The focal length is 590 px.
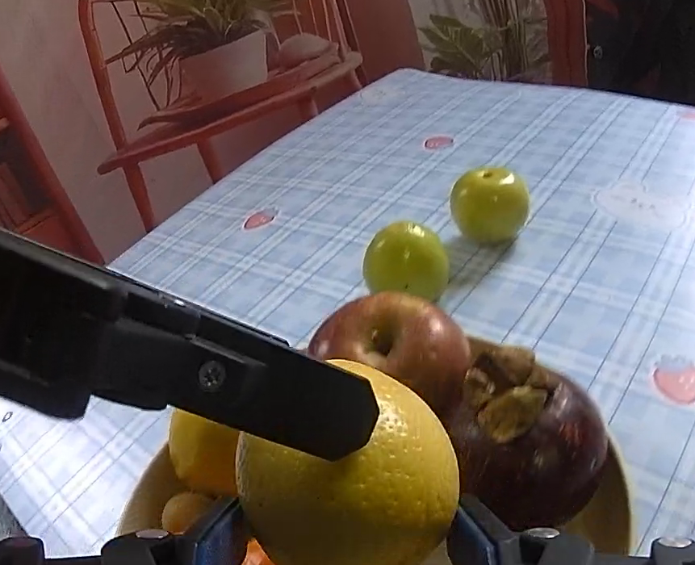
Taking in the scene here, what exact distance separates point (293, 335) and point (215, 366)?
235 mm

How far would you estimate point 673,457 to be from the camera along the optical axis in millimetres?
209

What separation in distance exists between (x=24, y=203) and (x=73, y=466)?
2.273ft

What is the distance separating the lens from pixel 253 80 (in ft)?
3.049

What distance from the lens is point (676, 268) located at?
297 millimetres

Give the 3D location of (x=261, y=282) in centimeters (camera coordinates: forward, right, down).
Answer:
(38.9, -5.5, -0.1)

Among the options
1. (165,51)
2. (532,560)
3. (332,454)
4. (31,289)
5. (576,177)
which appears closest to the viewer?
(31,289)

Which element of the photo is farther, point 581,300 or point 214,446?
point 581,300

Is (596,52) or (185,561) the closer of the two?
(185,561)

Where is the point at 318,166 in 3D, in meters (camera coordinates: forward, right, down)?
(0.515, -0.025, -0.100)

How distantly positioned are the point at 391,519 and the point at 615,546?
0.099 meters

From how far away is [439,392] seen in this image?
211 millimetres

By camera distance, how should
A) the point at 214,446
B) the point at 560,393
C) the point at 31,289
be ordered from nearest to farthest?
the point at 31,289 → the point at 560,393 → the point at 214,446

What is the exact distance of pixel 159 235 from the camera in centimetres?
49.7

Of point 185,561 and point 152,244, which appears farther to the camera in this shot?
point 152,244

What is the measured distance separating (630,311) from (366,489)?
0.218m

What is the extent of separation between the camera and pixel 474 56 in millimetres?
1055

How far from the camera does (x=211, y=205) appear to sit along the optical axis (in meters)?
0.515

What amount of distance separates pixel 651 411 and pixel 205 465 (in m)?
0.185

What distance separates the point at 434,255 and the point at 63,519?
0.233 m

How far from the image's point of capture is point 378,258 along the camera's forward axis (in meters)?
0.307

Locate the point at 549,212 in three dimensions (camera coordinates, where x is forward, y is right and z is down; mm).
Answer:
(368, 127, -46)

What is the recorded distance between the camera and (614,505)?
17.4 centimetres
